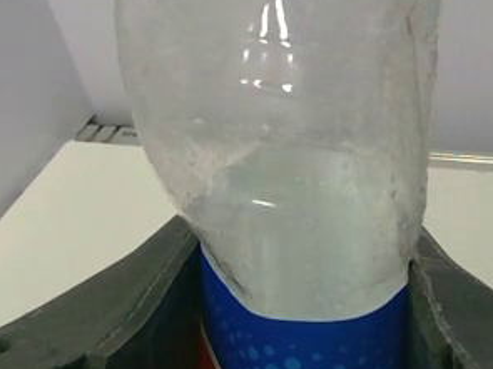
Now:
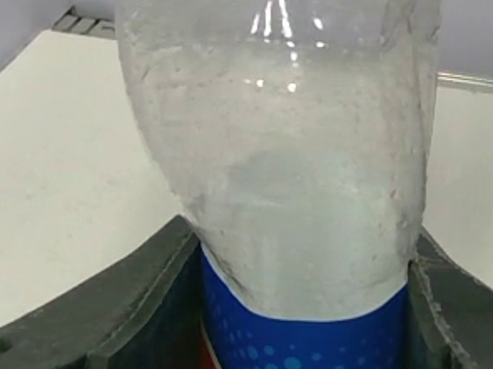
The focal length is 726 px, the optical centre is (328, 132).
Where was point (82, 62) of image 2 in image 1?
[107, 168]
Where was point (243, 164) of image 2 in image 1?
moved
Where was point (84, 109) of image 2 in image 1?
[109, 215]
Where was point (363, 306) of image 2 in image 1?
moved
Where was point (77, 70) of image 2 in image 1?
[101, 177]
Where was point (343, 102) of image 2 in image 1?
moved
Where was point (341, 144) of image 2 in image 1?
moved
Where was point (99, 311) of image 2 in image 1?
on the gripper
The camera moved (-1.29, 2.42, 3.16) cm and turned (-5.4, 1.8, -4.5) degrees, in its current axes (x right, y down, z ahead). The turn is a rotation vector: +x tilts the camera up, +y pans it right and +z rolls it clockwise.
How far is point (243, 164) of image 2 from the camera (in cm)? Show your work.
In image 1: it moved, so can't triangulate
Depth ≈ 8.7 cm
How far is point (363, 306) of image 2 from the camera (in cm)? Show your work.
In image 1: it moved, so can't triangulate
Depth ≈ 9.1 cm
